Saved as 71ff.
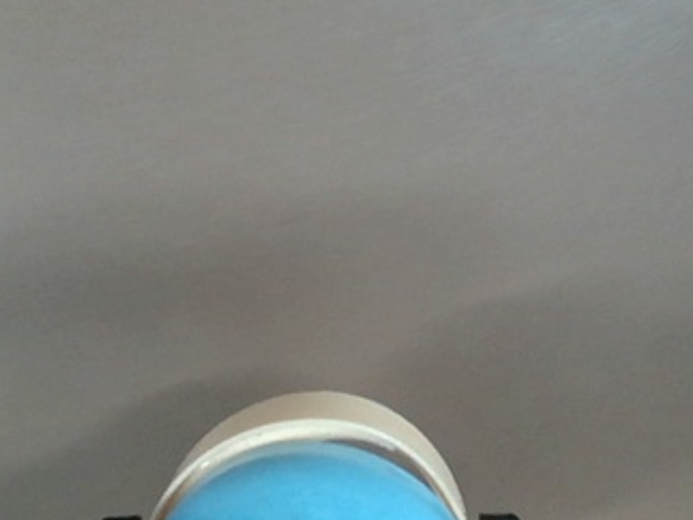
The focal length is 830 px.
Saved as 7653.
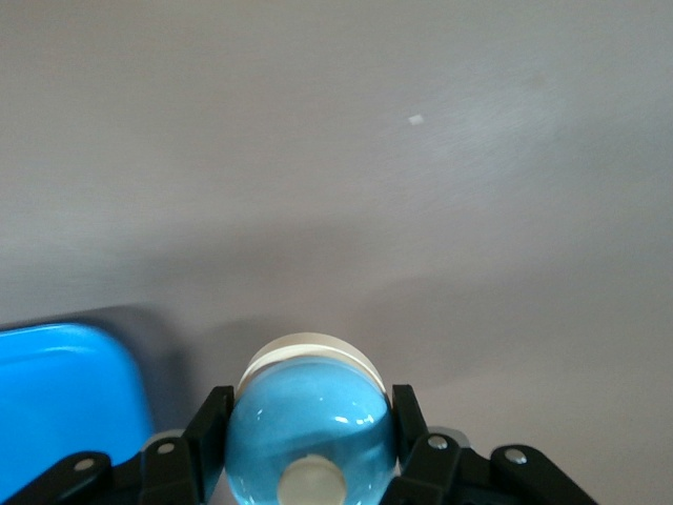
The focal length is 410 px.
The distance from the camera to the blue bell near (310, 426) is 4.7 inches.
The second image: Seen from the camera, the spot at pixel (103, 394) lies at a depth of 9.6 inches.
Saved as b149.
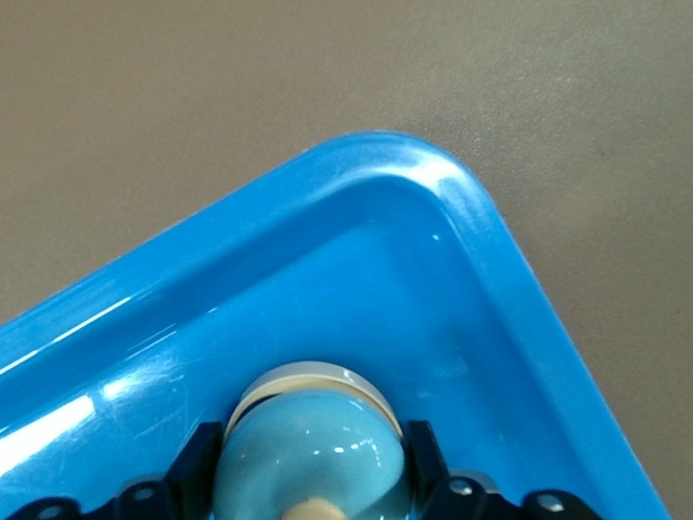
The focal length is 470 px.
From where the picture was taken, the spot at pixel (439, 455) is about 5.1 inches away.
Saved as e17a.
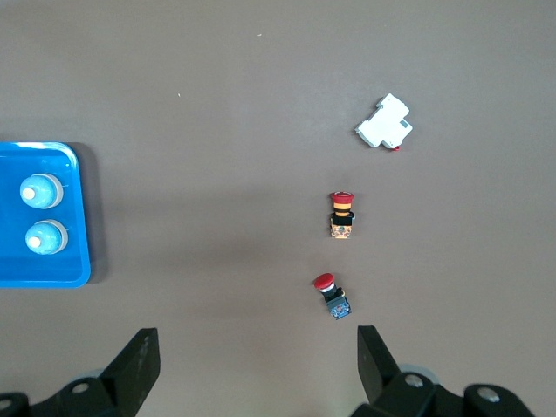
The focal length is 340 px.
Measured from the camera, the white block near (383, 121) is 21.1 inches away.
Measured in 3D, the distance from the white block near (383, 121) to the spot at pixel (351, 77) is 3.7 inches.
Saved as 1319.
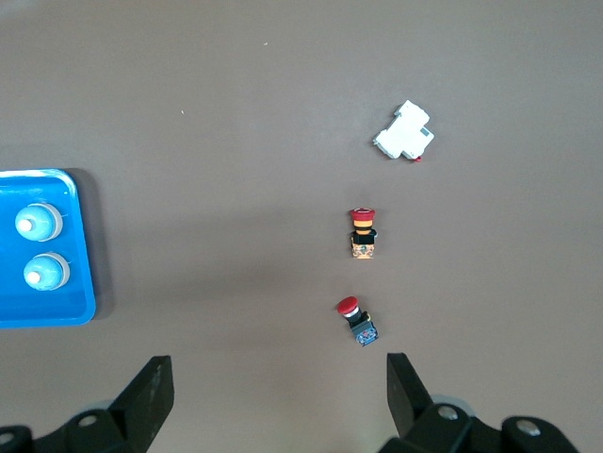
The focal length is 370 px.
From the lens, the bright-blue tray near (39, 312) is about 24.9 inches away.
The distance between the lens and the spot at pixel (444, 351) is 25.0 inches.
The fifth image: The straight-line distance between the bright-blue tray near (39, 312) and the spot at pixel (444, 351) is 28.1 inches.
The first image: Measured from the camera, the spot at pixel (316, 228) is 8.7 inches away.
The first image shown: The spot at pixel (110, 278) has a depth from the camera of 8.8 inches.
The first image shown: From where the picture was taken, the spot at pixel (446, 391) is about 8.9 inches away.
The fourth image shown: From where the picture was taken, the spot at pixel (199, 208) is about 24.0 inches away.
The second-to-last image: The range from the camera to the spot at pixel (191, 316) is 25.6 inches.
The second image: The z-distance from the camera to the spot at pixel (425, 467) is 4.0 inches.
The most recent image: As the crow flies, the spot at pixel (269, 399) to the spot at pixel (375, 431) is 8.0 inches.
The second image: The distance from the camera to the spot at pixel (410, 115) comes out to 9.0 inches.
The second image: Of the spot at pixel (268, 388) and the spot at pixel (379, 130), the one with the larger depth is the spot at pixel (379, 130).
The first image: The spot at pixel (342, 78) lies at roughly 8.4 inches from the camera.
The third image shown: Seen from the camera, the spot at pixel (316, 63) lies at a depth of 6.5 inches.
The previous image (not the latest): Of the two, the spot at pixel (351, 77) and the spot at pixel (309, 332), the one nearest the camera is the spot at pixel (351, 77).
